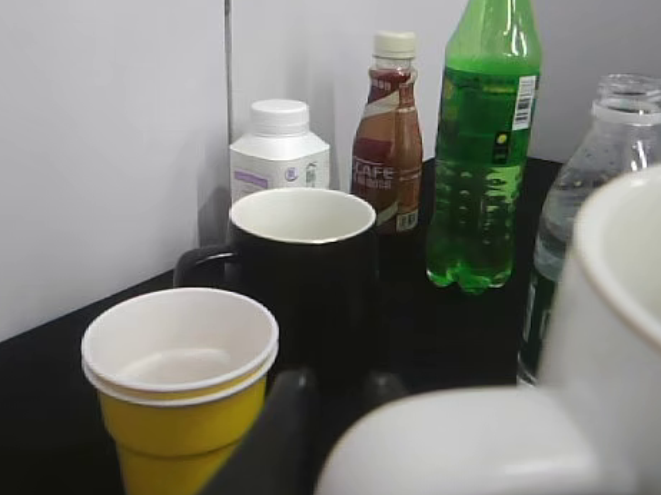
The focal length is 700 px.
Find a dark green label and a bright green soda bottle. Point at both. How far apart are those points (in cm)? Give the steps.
Dark green label: at (485, 109), depth: about 44.0 cm
Bright green soda bottle: at (491, 72), depth: about 43.4 cm
Gap across the image: about 2.2 cm
Depth gap = 44.0 - 43.4 = 0.6 cm
Distance = sqrt(gap across the image^2 + depth gap^2) = sqrt(2.2^2 + 0.6^2) = 2.3 cm
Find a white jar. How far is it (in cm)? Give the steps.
Location: (279, 155)
Edges: (231, 153), (322, 140)
Span in the image = sqrt((322 - 231)^2 + (153 - 140)^2) = 92 px
Actual span: about 6.2 cm
Depth = focal length * actual span / span in the image = 700 * 6.2 / 92 = 47.2 cm
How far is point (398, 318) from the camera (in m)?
0.453
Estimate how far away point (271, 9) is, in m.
0.528
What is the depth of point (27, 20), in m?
0.381
